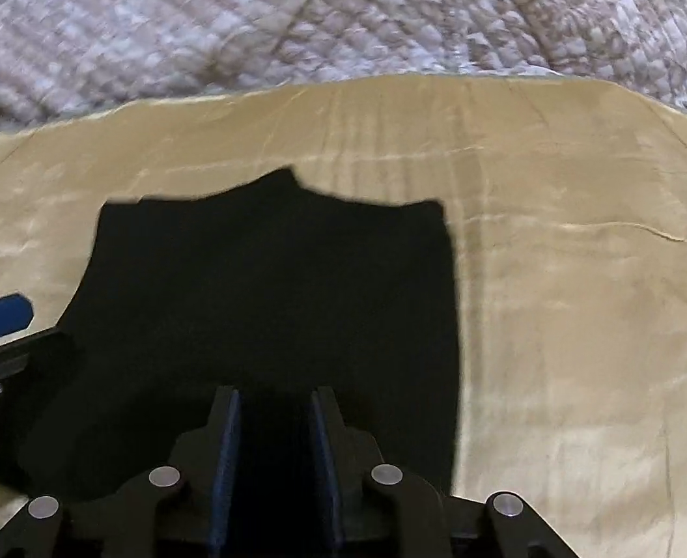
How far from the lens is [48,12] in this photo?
1.267 feet

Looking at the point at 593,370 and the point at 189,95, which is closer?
the point at 593,370

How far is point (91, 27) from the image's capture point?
409mm

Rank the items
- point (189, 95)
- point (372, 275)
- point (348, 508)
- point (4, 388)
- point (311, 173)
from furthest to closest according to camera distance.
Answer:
point (189, 95), point (311, 173), point (372, 275), point (4, 388), point (348, 508)

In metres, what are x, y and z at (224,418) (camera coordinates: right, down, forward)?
(-0.030, 0.036, 0.095)

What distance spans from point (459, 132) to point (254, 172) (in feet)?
0.533

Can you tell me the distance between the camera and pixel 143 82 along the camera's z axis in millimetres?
453

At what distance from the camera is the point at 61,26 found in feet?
1.320

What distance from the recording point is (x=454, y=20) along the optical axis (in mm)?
396

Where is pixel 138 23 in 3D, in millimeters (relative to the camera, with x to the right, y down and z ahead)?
(-259, -358, 411)

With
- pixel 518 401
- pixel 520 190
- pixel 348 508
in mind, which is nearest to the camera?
pixel 348 508

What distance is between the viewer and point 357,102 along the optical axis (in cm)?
34.9

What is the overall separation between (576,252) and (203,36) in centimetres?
46.7

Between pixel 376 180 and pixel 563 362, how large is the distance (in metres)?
0.169

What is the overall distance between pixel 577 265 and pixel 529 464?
0.114 metres

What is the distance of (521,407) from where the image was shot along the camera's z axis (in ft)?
0.461

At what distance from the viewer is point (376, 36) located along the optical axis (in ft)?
1.415

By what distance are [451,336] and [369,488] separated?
102mm

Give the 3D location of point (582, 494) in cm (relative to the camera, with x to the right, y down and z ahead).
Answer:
(9.2, 7.5, 11.2)

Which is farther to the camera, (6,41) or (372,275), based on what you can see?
(6,41)

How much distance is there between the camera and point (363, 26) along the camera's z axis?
423mm

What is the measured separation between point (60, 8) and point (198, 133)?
1.263 feet
